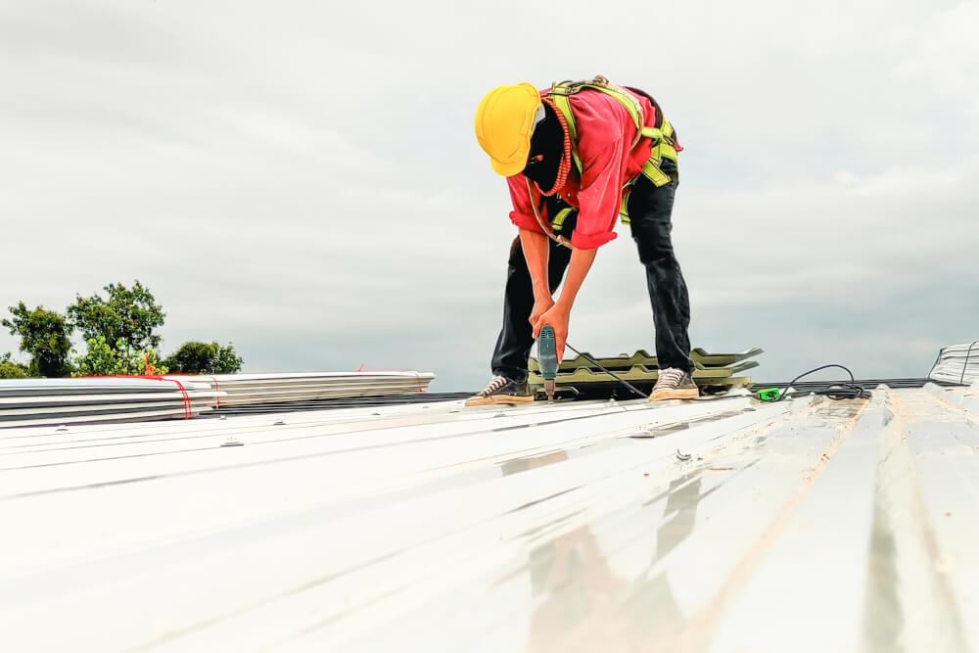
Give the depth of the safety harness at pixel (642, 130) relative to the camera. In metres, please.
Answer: 2.395 metres
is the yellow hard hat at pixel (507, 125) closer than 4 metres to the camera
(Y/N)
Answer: Y
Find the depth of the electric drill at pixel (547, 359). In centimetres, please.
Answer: 218.0 centimetres
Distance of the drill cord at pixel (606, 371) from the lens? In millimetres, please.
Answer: 2548 millimetres
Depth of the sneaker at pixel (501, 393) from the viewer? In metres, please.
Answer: 2.459 metres
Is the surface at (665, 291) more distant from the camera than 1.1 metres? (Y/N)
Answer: Y
